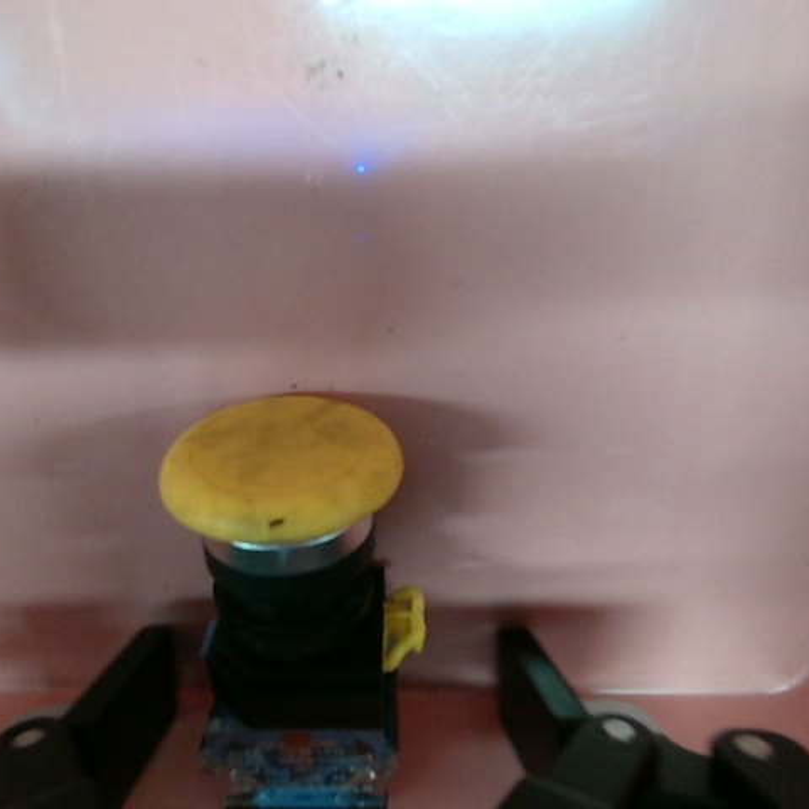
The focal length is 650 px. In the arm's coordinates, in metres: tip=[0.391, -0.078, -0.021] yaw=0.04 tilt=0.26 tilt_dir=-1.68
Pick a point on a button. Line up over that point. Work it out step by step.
Button: at (283, 557)
Spot straight below the gripper: (338, 644)
Error right in the picture: about -0.003 m
Error up in the picture: about 0.055 m
Picture right, in the arm's axes = (cos(yaw), sin(yaw)) = (cos(0.04), sin(0.04)) = (0.999, 0.040)
Picture up, in the arm's axes = (-sin(yaw), cos(yaw)) = (-0.040, 0.999)
Move = error right * picture right + error up * picture up = -0.003 * (0.999, 0.040) + 0.055 * (-0.040, 0.999) = (-0.005, 0.055) m
Goal = tip + move = (0.391, -0.078) + (-0.005, 0.055) = (0.386, -0.023) m
Length of the move = sqrt((-0.005)^2 + 0.055^2) = 0.055 m
Lined up before moving (within 0.02 m)? 0.055 >= 0.02, so no
